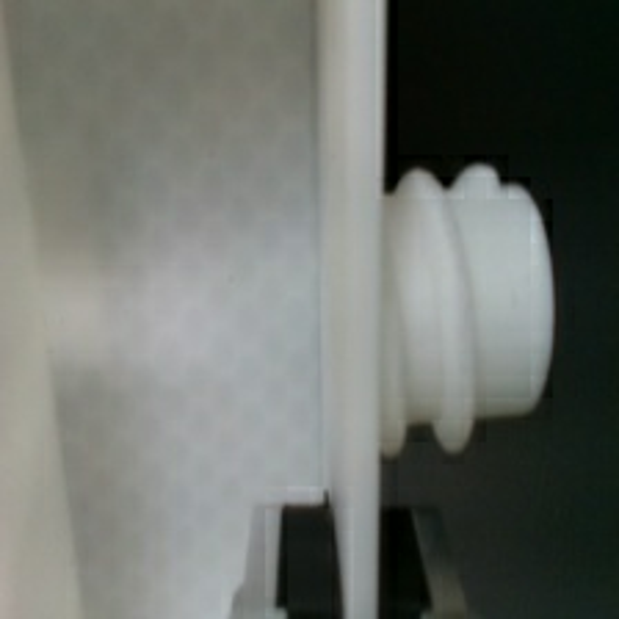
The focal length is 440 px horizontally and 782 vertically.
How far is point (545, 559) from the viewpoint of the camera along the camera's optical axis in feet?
0.436

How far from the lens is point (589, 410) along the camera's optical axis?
0.125m

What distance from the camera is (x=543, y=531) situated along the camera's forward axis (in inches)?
5.16

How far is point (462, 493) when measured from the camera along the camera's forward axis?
0.126 m

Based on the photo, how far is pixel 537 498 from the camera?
0.129m

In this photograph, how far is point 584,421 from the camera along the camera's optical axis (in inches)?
4.93

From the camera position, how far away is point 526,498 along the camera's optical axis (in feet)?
0.422

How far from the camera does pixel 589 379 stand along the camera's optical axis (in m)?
0.123

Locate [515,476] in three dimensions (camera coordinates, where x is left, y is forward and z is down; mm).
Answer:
(-58, 127, 28)

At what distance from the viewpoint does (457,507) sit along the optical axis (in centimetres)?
12.6

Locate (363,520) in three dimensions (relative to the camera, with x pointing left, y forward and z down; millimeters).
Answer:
(-9, 77, 21)

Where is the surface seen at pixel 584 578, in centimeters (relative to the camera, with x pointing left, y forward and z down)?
(-8.3, 13.5, 4.8)
